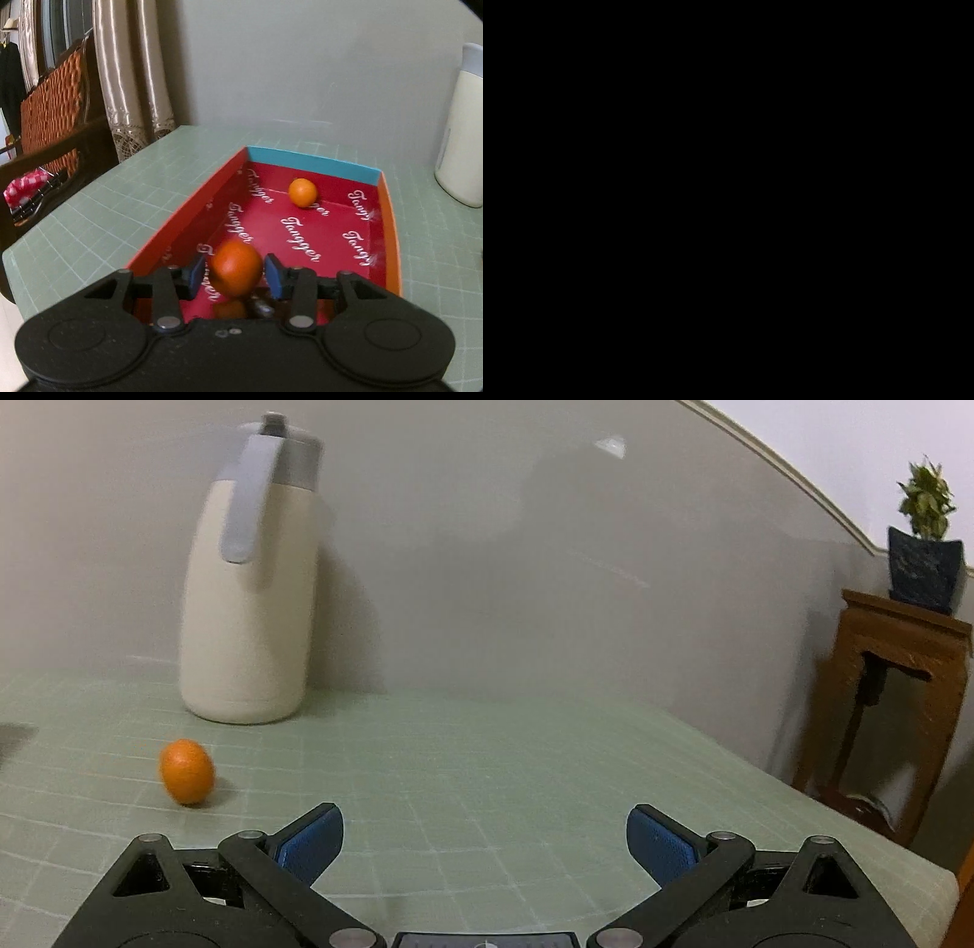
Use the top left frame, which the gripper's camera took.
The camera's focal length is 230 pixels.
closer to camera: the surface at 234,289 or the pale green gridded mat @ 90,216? surface at 234,289
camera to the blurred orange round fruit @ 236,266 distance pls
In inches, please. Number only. 4.9
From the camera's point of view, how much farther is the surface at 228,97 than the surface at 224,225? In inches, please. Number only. 10.6
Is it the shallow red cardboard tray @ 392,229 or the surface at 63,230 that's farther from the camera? surface at 63,230
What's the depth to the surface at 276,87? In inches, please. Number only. 17.1
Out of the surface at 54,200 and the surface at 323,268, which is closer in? surface at 323,268
